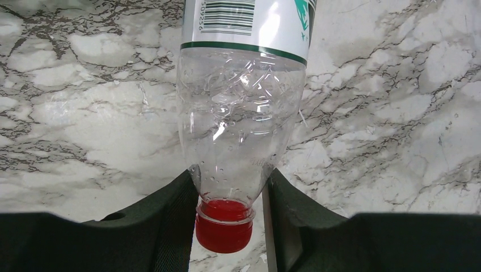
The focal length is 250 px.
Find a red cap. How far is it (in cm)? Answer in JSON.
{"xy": [224, 215], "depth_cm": 11.4}
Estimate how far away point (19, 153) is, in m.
0.16
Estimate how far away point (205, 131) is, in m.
0.10
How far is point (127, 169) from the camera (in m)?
0.18
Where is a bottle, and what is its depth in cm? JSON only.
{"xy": [246, 36], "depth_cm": 9.4}
